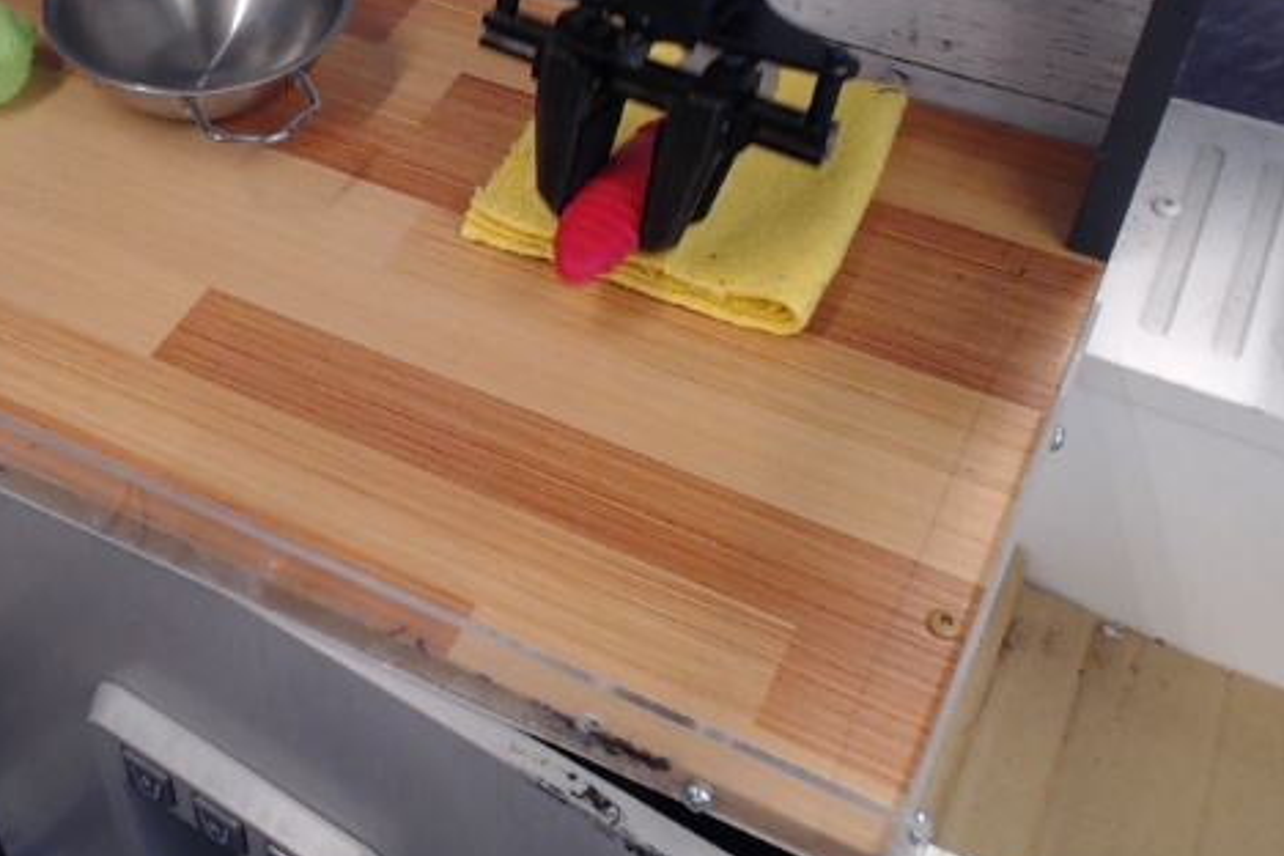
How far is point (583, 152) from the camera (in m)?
0.46
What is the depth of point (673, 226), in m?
0.44
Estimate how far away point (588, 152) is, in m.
0.46
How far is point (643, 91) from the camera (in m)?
0.44
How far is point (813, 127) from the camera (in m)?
0.42
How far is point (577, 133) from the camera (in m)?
0.45
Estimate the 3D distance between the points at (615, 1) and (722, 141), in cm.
4.5
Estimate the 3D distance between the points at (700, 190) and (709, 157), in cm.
1.0
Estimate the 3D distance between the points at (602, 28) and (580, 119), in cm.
2.5
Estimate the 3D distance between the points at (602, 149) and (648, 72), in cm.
4.1
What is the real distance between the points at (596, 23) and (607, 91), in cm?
2.4
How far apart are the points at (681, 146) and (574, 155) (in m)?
0.04
